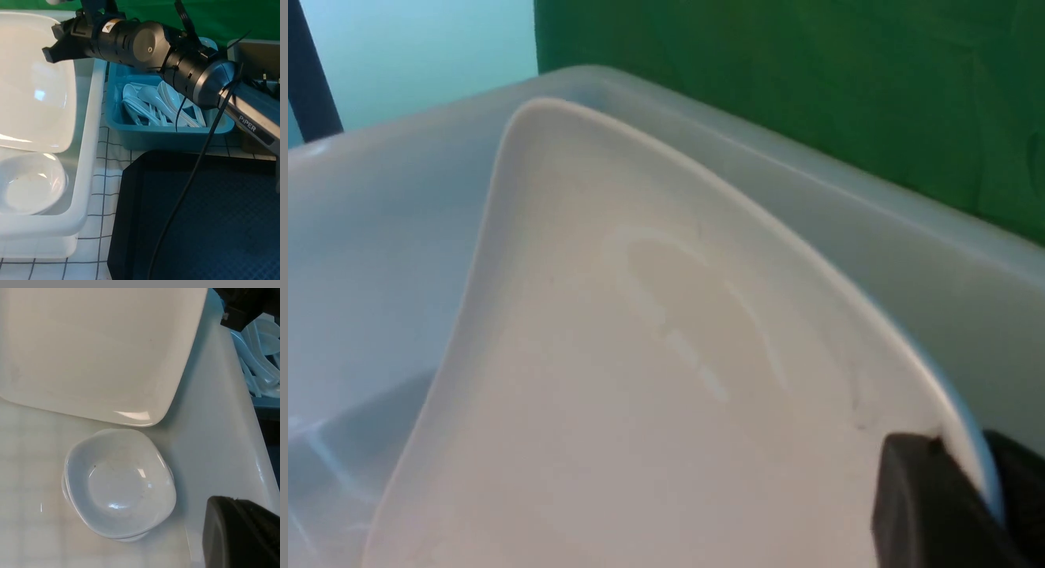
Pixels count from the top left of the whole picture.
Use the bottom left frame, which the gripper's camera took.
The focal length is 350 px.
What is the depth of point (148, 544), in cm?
42.2
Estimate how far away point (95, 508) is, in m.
0.43
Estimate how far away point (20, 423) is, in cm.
45.6
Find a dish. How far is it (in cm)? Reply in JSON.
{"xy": [119, 482], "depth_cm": 44.3}
